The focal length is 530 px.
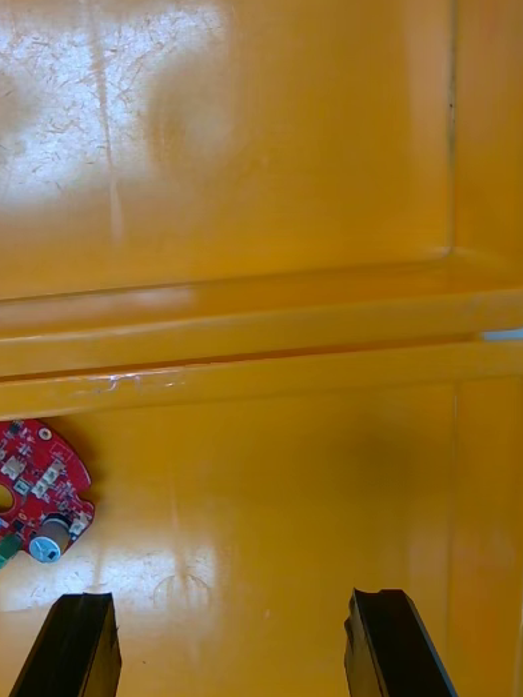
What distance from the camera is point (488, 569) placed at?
0.250 metres

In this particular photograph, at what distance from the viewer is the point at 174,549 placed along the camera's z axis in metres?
0.279

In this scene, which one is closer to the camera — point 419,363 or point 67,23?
point 419,363

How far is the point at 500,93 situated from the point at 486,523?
18.5cm

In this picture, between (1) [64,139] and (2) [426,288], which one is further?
(1) [64,139]

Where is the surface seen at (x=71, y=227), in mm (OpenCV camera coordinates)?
(-86, -55, 235)

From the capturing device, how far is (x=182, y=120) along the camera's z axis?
0.228 metres

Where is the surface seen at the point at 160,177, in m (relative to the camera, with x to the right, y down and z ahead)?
(-0.045, -0.076, 0.233)

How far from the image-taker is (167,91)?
8.83 inches

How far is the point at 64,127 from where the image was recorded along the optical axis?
22.5 cm

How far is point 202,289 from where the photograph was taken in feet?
0.776

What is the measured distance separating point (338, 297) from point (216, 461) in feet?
0.379

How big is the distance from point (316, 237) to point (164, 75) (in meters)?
0.096

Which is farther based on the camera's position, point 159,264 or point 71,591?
point 71,591

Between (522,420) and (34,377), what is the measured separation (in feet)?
0.621

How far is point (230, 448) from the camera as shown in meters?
0.266

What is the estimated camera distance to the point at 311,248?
24.5 centimetres
